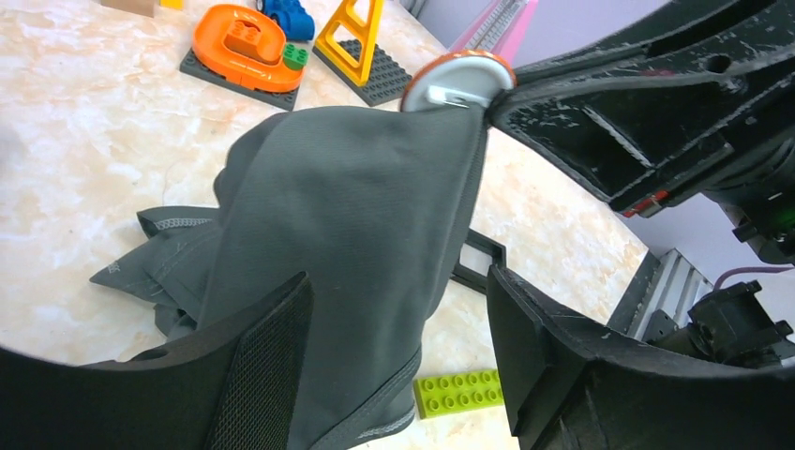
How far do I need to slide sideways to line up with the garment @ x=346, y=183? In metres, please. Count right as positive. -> -0.020
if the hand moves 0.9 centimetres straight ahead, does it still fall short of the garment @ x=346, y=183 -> Yes.
